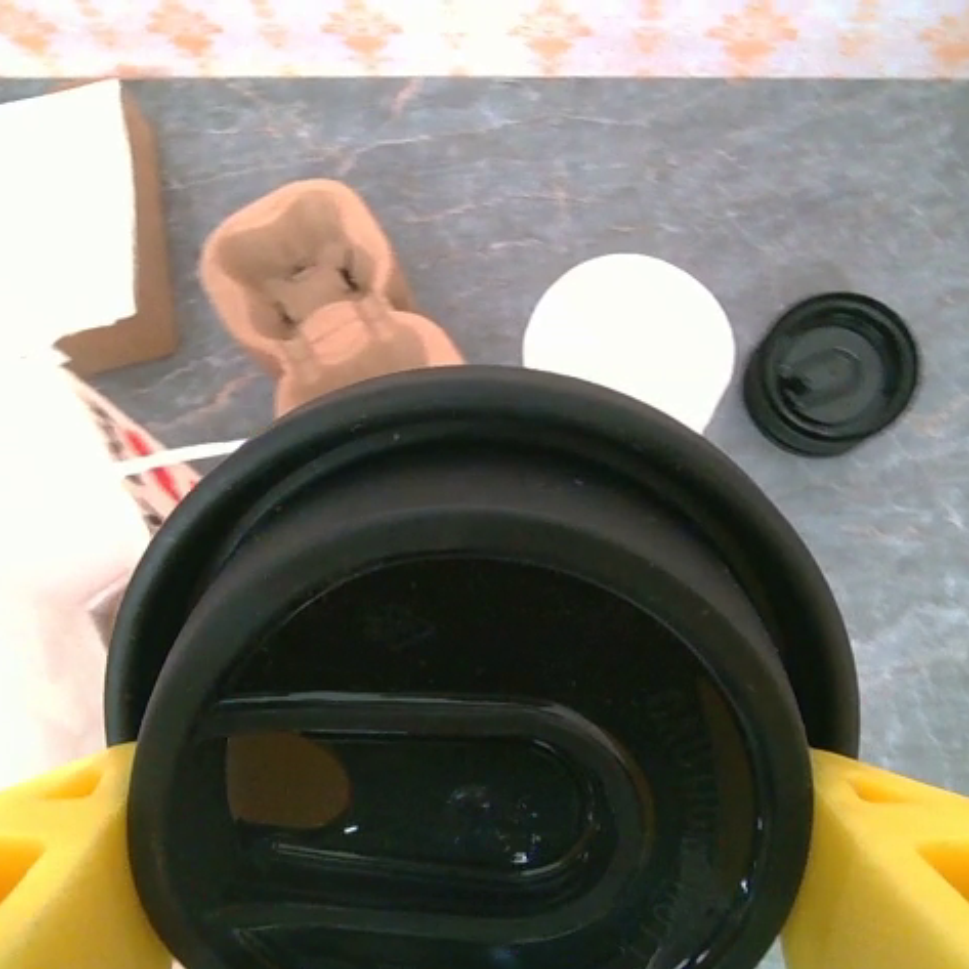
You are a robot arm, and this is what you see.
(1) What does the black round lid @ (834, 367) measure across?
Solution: 3.9 inches
